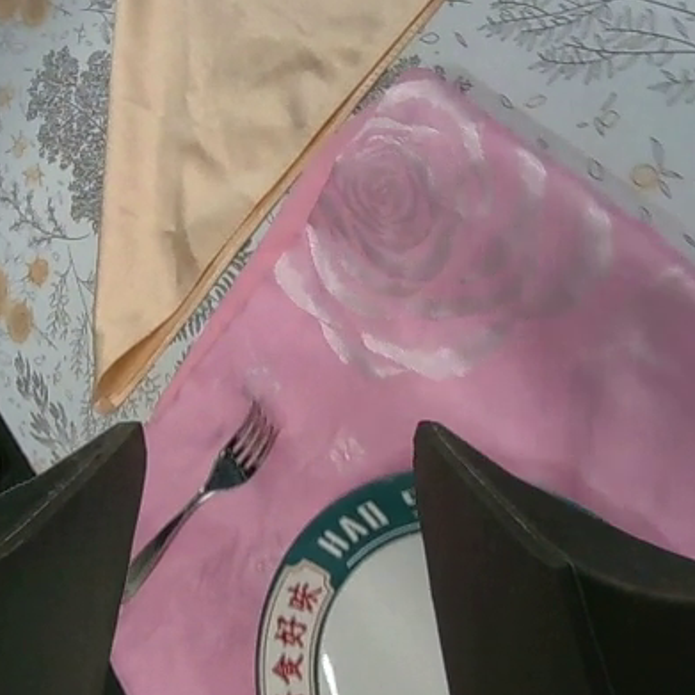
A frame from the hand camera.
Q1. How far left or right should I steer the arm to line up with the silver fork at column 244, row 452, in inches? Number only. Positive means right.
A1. -0.7

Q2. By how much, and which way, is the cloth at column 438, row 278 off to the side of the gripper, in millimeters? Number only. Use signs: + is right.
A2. 64

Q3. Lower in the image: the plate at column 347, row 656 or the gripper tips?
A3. the plate at column 347, row 656

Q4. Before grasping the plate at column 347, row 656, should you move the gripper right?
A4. yep

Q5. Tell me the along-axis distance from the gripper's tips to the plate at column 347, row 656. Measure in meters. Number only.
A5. 0.012

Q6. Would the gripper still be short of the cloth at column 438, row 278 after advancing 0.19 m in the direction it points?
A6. nope

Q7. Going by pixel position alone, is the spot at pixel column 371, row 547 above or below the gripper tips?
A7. below

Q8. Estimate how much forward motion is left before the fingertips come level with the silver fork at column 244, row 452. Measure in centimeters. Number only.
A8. 10.7

